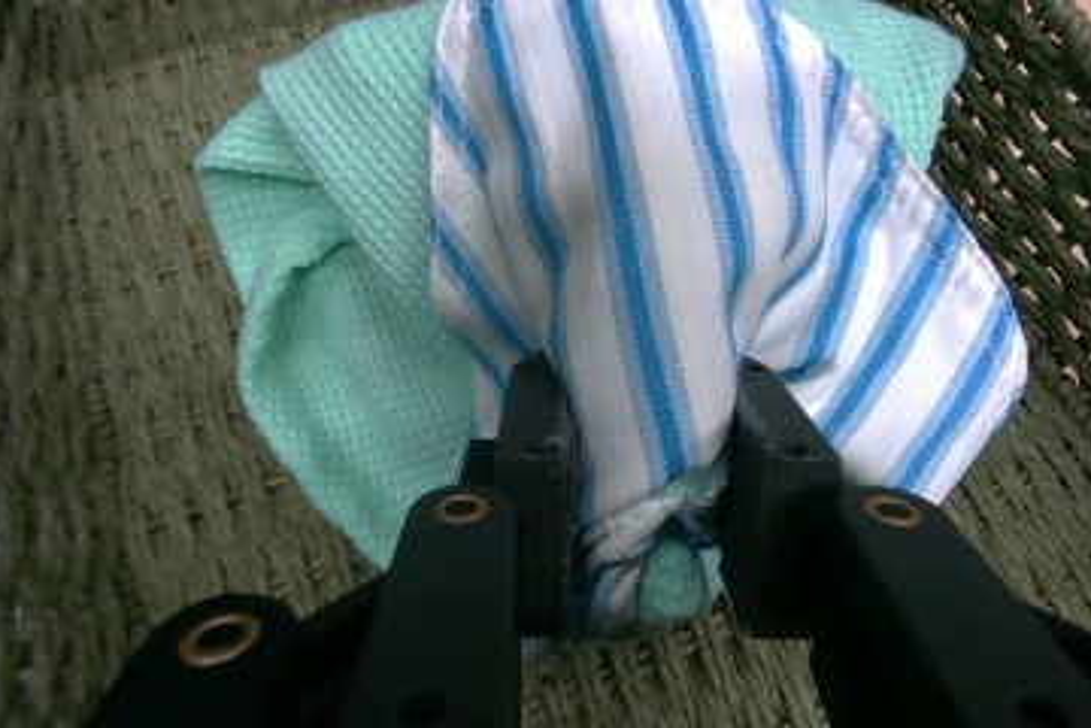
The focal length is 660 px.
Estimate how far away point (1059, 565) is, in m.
0.17
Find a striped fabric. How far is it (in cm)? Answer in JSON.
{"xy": [692, 219], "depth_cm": 8.5}
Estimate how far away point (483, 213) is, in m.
0.10
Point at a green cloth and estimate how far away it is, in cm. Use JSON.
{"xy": [313, 165], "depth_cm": 11.1}
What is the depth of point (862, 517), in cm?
7.0
